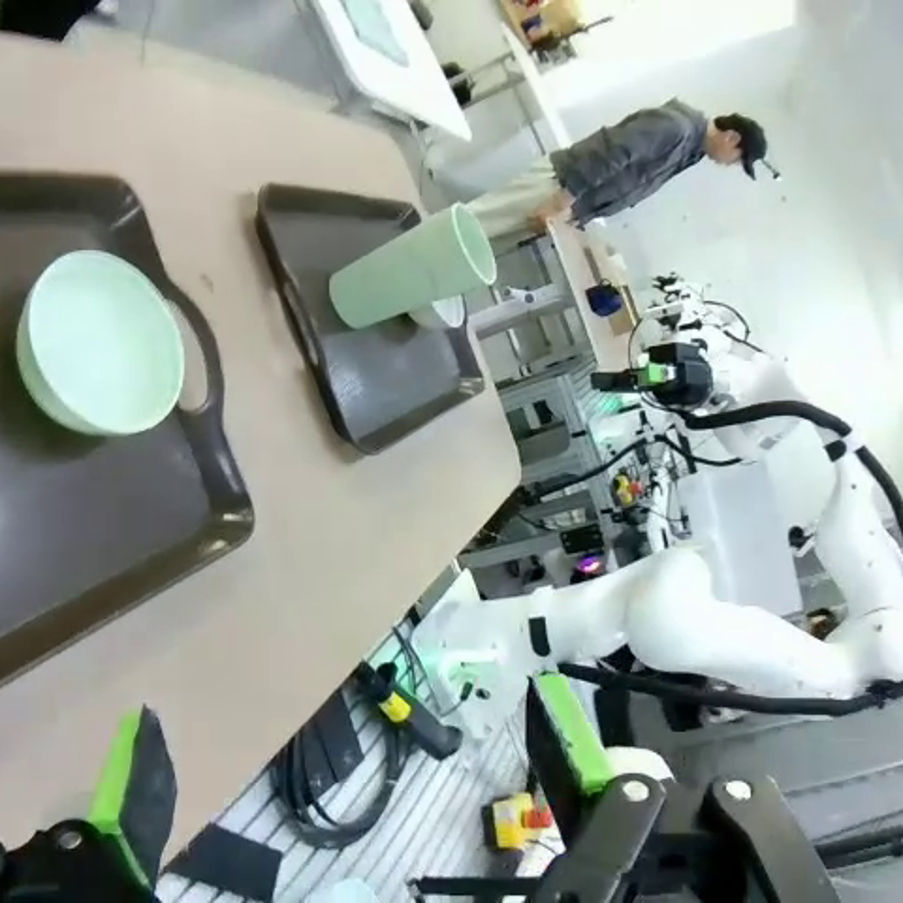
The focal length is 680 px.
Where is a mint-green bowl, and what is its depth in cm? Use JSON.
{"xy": [100, 339], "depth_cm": 40.6}
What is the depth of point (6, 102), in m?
0.39
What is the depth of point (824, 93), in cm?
336.0
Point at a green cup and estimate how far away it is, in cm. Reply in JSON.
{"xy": [443, 258], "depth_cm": 62.4}
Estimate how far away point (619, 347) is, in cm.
265.7
